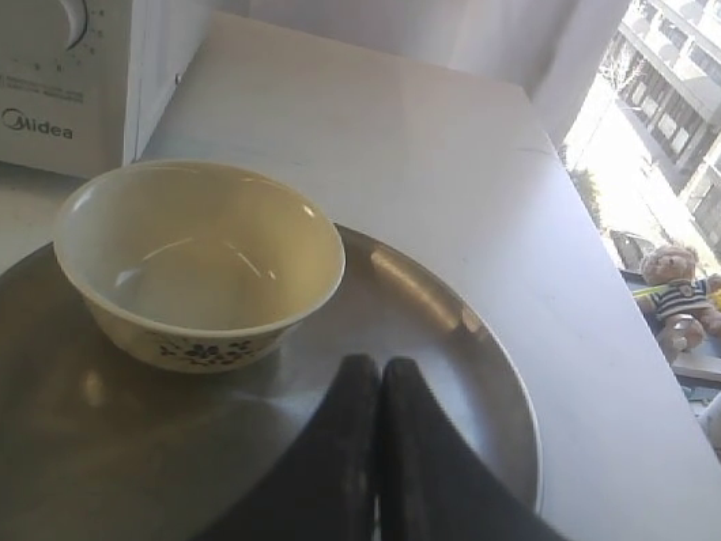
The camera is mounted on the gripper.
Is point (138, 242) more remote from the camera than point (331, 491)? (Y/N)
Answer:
Y.
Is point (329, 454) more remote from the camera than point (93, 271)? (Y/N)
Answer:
N.
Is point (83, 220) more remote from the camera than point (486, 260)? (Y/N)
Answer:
N.
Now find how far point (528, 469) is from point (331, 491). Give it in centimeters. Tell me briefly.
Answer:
Between point (331, 491) and point (528, 469), the distance is 24.2 cm.
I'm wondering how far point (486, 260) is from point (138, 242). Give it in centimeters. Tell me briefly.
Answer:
In the real scene, point (138, 242) and point (486, 260) are separated by 22.8 cm, point to point.
